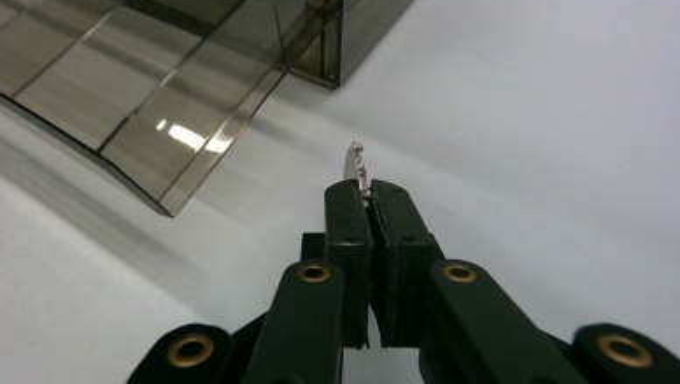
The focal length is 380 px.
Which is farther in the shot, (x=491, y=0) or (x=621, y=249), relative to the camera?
(x=491, y=0)

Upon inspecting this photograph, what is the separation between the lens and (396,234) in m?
0.078

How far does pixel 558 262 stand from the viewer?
124 mm

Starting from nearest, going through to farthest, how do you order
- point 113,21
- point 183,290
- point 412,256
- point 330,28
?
1. point 412,256
2. point 183,290
3. point 330,28
4. point 113,21

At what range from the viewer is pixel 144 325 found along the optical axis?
10.8 centimetres

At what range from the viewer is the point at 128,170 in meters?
0.083

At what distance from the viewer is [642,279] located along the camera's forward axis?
0.398 ft

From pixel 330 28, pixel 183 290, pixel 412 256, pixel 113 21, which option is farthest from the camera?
pixel 113 21

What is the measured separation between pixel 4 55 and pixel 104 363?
0.160 meters

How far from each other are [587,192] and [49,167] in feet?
0.647

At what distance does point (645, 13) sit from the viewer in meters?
0.204

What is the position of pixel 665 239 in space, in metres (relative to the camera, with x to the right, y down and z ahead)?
(0.108, 0.016, 0.129)

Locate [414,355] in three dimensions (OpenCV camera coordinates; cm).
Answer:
(2.0, 4.4, 10.3)

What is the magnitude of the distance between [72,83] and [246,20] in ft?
0.366

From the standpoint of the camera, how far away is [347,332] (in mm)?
79

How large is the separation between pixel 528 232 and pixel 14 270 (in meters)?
0.166

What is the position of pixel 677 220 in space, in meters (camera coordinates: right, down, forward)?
(0.116, 0.010, 0.133)

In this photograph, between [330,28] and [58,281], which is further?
[330,28]

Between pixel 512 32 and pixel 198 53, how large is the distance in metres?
0.164

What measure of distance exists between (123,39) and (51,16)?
4.7 centimetres

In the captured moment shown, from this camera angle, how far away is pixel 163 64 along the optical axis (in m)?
0.171

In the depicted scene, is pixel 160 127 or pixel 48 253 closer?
pixel 160 127

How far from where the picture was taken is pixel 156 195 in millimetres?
92
